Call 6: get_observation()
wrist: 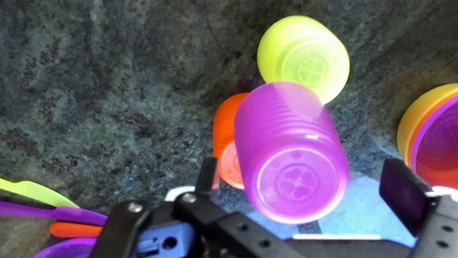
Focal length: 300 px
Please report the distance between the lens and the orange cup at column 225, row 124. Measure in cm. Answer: approximately 27.0 cm
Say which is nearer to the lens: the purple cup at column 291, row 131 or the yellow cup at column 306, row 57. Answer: the purple cup
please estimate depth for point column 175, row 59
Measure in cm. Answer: approximately 30.7 cm
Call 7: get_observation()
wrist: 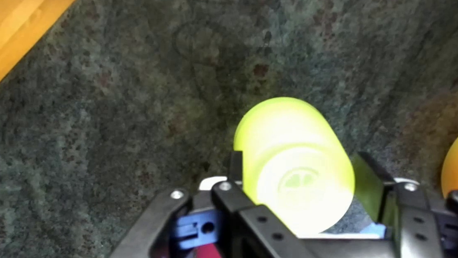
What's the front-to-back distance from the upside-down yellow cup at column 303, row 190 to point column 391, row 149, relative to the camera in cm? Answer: approximately 7.8 cm
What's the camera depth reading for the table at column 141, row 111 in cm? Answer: approximately 23.3 cm
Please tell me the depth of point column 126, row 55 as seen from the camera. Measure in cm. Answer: approximately 22.5 cm
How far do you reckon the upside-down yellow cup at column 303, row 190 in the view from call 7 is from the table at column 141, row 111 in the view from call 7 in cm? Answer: approximately 14.0 cm
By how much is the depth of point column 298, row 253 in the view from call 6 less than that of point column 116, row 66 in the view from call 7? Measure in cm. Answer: 15.1 cm
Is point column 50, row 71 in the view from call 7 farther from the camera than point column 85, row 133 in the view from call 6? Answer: no
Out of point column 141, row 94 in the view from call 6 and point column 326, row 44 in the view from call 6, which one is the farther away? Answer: point column 141, row 94 in the view from call 6
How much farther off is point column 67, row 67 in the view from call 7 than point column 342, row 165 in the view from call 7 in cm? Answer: approximately 8.1 cm
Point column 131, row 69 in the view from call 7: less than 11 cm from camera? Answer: no
